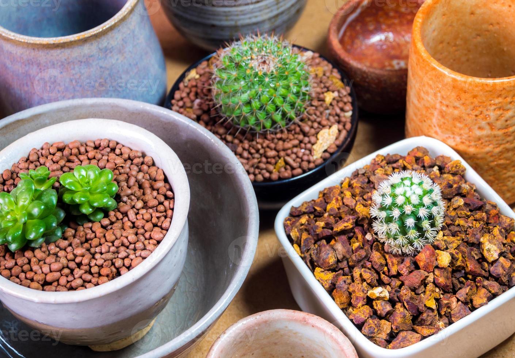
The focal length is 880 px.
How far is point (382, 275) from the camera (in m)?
0.37
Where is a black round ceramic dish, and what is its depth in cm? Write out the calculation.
Pixel: (308, 178)
Opposite edges: (164, 105), (336, 170)
Size in pixels = √((336 - 164)² + (170 - 105)²) = 184 px
Real size ≈ 8.8 cm
Depth = focal length · real size / size in pixels = 880 · 8.8 / 184 = 42.1 cm
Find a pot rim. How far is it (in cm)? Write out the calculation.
Pixel: (334, 155)
Opposite edges: (171, 87), (355, 133)
Size in pixels = √((355 - 171)² + (133 - 87)²) = 190 px
Real size ≈ 9.4 cm
Depth = focal length · real size / size in pixels = 880 · 9.4 / 190 = 43.5 cm
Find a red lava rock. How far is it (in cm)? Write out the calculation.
Pixel: (404, 339)
Opposite edges: (388, 346), (419, 335)
Size in pixels = √((419 - 388)² + (346 - 335)²) = 33 px
Real size ≈ 1.4 cm
Depth = focal length · real size / size in pixels = 880 · 1.4 / 33 = 37.3 cm
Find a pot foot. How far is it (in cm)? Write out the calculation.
Pixel: (124, 340)
Opposite edges: (95, 351), (155, 321)
Size in pixels = √((155 - 95)² + (351 - 321)²) = 67 px
Real size ≈ 2.9 cm
Depth = focal length · real size / size in pixels = 880 · 2.9 / 67 = 38.1 cm
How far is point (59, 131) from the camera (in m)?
0.36
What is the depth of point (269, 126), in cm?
42.6
